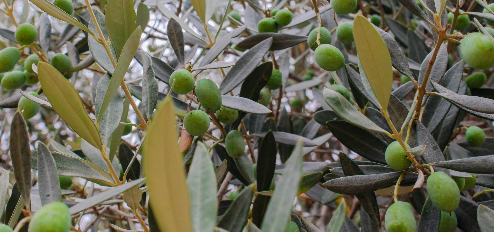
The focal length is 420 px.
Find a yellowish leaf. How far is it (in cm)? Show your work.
Position in the image: (374, 59)
Endpoints: (359, 15), (387, 109)
Size in the image = √((387 − 359)² + (109 − 15)²) = 98 px
Actual size ≈ 5.2 cm
Depth = focal length × actual size / size in the image = 420 × 5.2 / 98 = 22.3 cm
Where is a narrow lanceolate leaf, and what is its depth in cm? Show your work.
Position in the image: (20, 155)
Endpoints: (17, 112), (27, 208)
Size in the image = √((27 − 17)² + (208 − 112)²) = 97 px
Actual size ≈ 5.1 cm
Depth = focal length × actual size / size in the image = 420 × 5.1 / 97 = 22.1 cm
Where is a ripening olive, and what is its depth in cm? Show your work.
Position in the image: (443, 191)
Endpoints: (433, 173), (453, 209)
Size in the image = √((453 − 433)² + (209 − 173)²) = 41 px
Actual size ≈ 2.3 cm
Depth = focal length × actual size / size in the image = 420 × 2.3 / 41 = 23.6 cm
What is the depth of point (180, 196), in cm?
15.4
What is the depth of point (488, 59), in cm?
24.1
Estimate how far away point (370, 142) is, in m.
0.319
